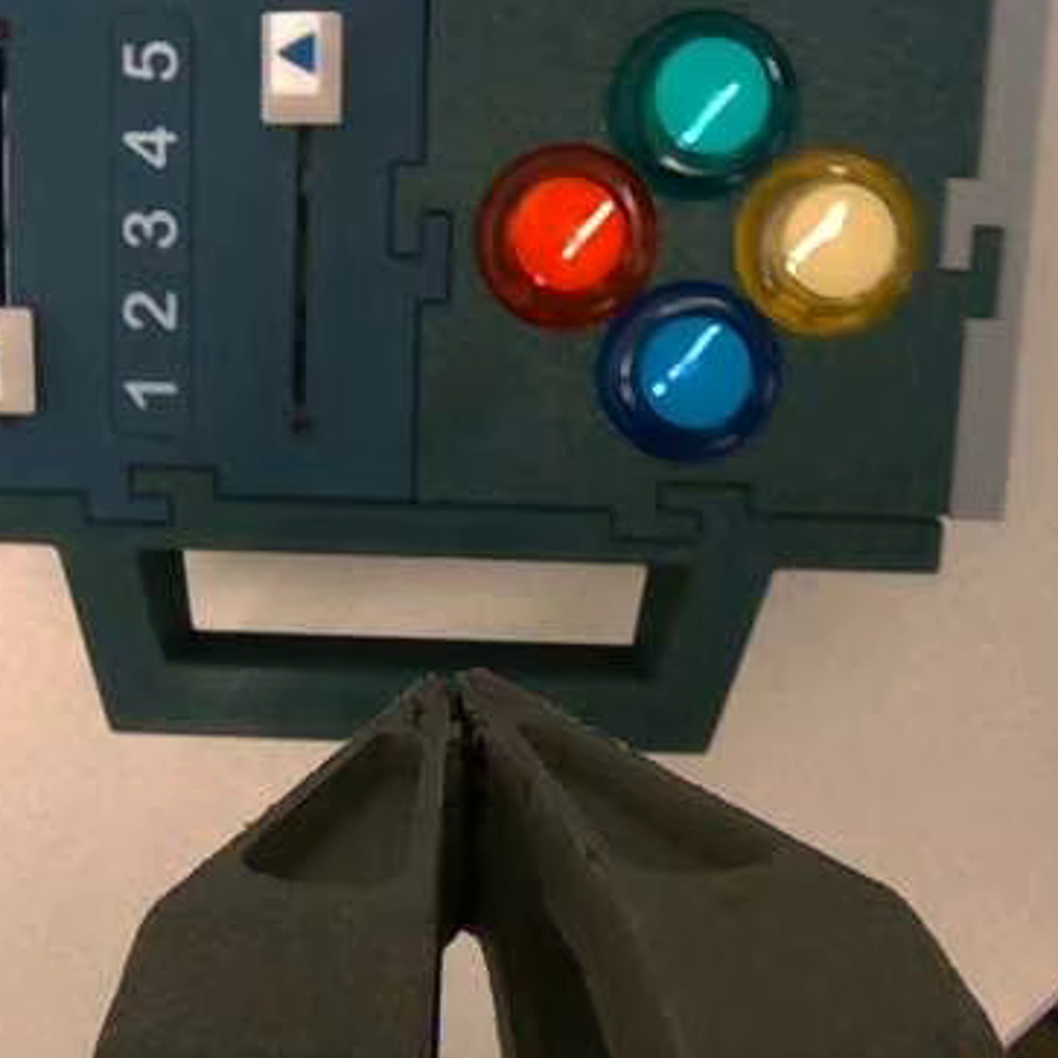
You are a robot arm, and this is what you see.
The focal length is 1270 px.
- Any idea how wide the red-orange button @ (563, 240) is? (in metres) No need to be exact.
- Maybe 0.03 metres.
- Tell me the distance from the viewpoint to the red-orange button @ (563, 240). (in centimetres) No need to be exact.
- 23 centimetres, roughly.
